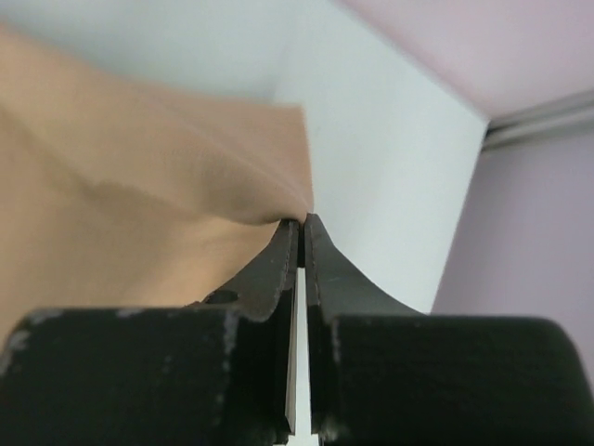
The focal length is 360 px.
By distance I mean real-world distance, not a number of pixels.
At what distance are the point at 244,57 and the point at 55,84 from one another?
158 millimetres

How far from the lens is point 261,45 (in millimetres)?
338

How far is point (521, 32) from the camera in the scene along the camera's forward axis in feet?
1.054

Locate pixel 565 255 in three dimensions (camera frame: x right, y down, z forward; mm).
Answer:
(262, 30, 356)

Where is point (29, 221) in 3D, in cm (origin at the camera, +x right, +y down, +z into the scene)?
(-18.4, -0.2, 24.3)

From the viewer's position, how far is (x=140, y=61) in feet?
0.958

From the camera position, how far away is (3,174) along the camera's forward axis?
9.35 inches

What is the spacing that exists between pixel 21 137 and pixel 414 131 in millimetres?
361

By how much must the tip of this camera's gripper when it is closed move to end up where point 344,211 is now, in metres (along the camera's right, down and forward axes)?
(0.044, -0.030, 0.207)

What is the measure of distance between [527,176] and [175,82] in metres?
0.401

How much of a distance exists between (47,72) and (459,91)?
39.6cm

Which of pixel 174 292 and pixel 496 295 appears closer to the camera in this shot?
pixel 174 292

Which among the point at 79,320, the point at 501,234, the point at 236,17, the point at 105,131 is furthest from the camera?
the point at 501,234

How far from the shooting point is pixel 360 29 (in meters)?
0.375

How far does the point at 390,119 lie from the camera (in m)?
0.397

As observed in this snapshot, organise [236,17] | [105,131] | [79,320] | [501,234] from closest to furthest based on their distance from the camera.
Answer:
[79,320]
[105,131]
[236,17]
[501,234]

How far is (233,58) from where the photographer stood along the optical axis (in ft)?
1.071

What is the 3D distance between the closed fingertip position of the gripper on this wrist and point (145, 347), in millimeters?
115

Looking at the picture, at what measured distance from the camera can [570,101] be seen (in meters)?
0.379

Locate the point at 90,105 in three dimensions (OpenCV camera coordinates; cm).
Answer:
(-13.7, -7.7, 23.3)

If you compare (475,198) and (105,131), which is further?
(475,198)

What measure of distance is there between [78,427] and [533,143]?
1.708 ft

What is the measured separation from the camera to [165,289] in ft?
0.865

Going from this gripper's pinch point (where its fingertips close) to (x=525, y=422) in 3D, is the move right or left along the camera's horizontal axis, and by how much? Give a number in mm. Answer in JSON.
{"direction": "right", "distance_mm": 20}

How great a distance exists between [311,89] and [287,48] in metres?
0.044

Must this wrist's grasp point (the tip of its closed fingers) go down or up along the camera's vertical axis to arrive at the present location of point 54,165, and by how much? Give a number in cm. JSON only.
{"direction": "up", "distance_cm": 5.8}

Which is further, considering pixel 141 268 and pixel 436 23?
pixel 436 23
